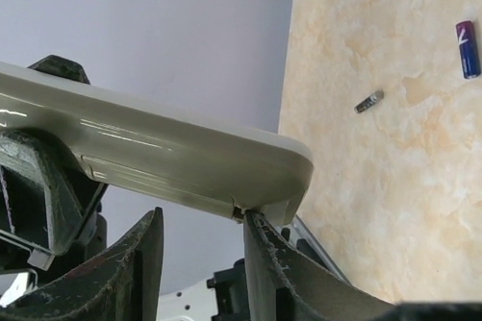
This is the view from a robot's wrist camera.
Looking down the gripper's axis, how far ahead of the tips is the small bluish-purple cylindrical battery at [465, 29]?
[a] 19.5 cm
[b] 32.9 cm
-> [a] 19.5 cm
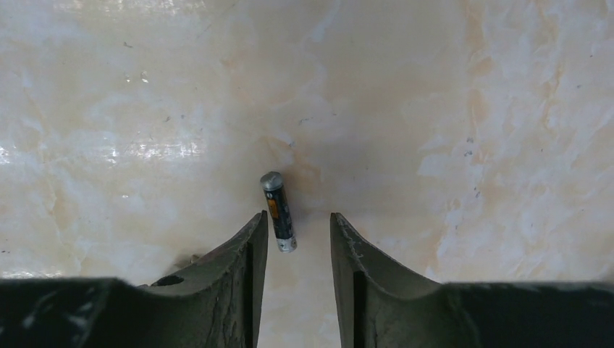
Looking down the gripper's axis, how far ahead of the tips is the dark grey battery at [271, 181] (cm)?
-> 1.1 cm.
